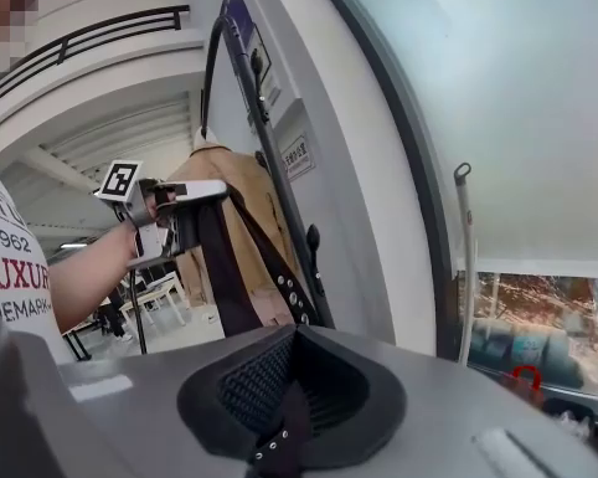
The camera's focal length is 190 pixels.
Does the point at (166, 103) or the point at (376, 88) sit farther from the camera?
point at (166, 103)

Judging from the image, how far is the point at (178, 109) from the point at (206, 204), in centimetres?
246.4

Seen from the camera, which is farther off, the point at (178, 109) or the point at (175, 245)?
point at (178, 109)

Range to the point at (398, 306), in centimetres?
47.4

